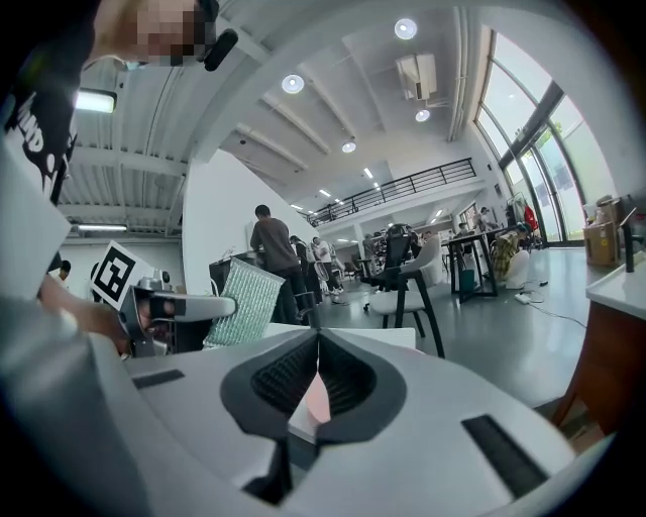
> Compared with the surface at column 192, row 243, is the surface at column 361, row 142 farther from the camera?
yes
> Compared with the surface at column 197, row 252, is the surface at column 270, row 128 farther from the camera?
yes
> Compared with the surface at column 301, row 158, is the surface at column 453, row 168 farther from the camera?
no
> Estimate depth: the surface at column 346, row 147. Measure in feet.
about 15.4 ft
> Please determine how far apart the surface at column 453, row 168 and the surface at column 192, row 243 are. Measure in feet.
about 23.0 ft
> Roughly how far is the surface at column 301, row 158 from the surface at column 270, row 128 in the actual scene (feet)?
about 6.5 ft
